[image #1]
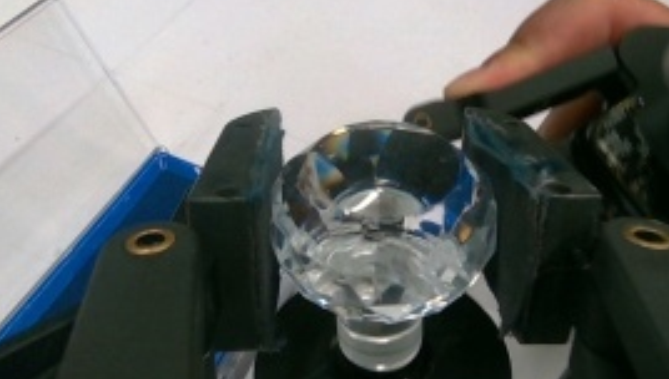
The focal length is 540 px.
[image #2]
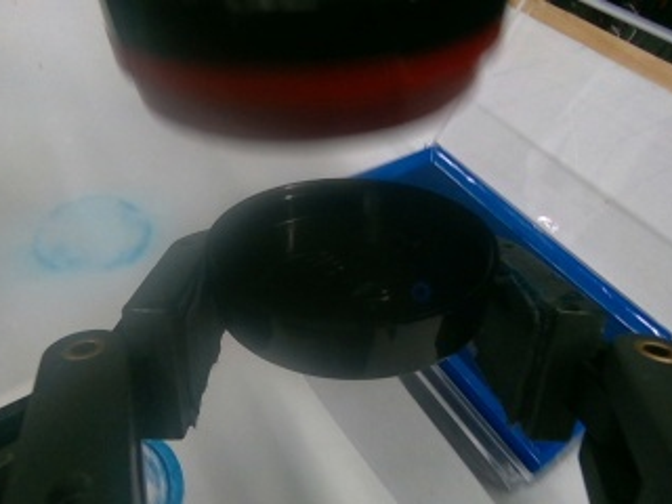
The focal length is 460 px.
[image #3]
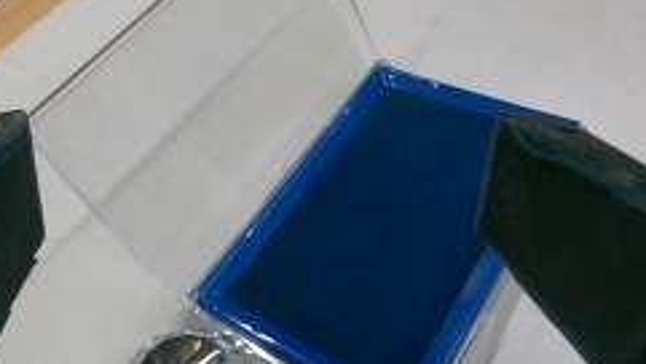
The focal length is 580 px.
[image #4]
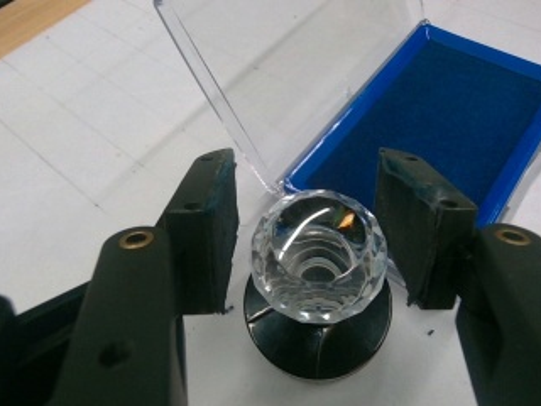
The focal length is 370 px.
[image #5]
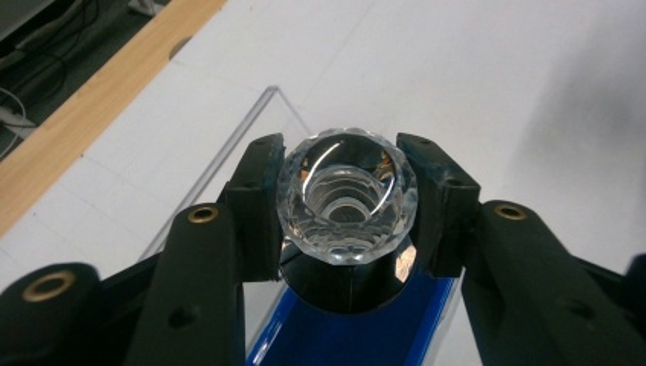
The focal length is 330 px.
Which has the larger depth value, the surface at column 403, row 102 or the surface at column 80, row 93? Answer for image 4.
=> The surface at column 80, row 93
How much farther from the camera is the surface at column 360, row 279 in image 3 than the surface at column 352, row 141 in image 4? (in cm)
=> 3.0 centimeters
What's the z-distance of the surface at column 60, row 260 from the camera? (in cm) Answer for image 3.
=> About 23.1 centimeters
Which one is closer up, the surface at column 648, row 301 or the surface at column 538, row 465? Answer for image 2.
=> The surface at column 538, row 465
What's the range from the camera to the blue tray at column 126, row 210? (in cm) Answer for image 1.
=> About 24.6 centimeters
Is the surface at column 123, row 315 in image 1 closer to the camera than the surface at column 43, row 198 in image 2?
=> Yep
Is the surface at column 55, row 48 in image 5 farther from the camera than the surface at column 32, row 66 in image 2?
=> Yep
